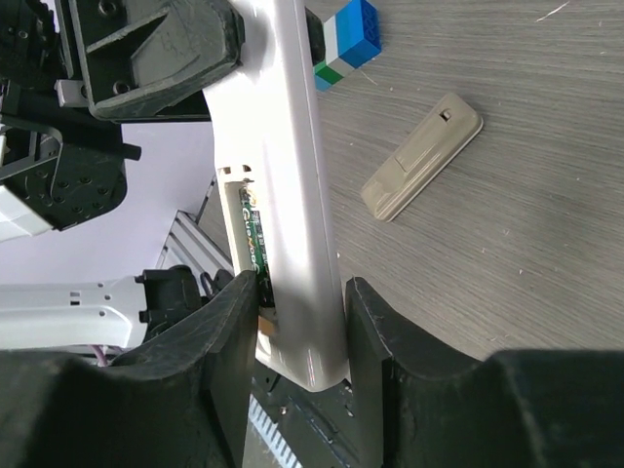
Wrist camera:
How far apart are pixel <174, 416> and pixel <216, 95> in real space, point to point?
1: 200 millimetres
2: 104 millimetres
2
How far apart are pixel <314, 411> and pixel <210, 281> in real space, point to point?
1: 158 millimetres
2: 271 millimetres
2
How far apart are pixel <304, 283> and pixel <294, 367> in real space, point to point?
1: 139 millimetres
2: 31 millimetres
3: 66 millimetres
2
Which is nearer in depth, pixel <294, 367> or pixel <174, 416>?
1: pixel <294, 367>
2: pixel <174, 416>
2
How far does the camera sit from pixel <304, 283>?
1: 128 millimetres
2: 62 millimetres
1
